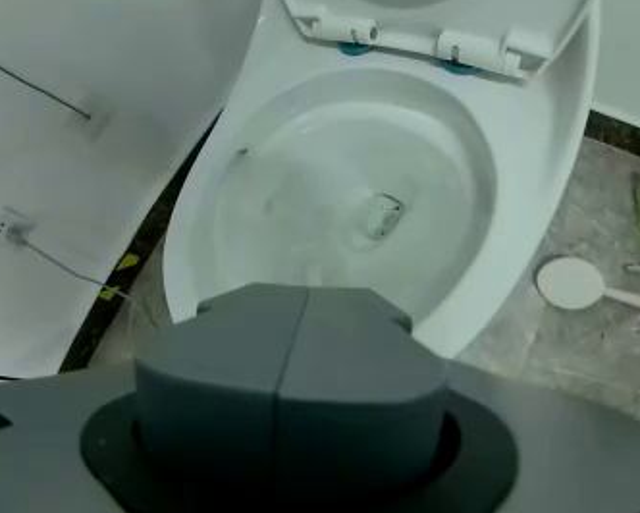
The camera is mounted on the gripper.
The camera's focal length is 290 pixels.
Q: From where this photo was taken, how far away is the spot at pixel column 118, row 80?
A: Around 54.0cm.
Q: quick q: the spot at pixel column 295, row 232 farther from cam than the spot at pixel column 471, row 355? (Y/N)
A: N.
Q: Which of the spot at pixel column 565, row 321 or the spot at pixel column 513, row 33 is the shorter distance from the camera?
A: The spot at pixel column 513, row 33 is in front.
